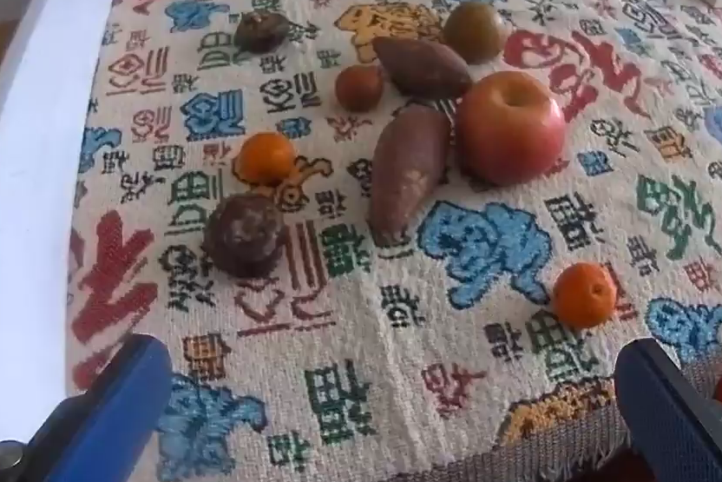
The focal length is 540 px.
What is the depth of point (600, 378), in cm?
24.0
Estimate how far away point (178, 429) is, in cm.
21.3
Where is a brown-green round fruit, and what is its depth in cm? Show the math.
Location: (475, 34)
Edge pixels: (454, 9), (498, 54)
Apparent size = sqrt((498 - 454)^2 + (54 - 9)^2) = 63 px
Physical size ≈ 4.8 cm
Depth = focal length * physical size / apparent size = 540 * 4.8 / 63 = 41.1 cm
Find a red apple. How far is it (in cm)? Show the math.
Location: (509, 124)
Edge pixels: (511, 70), (511, 183)
Apparent size = 183 - 70 = 113 px
Physical size ≈ 6.6 cm
Depth = focal length * physical size / apparent size = 540 * 6.6 / 113 = 31.5 cm
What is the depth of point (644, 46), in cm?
45.4
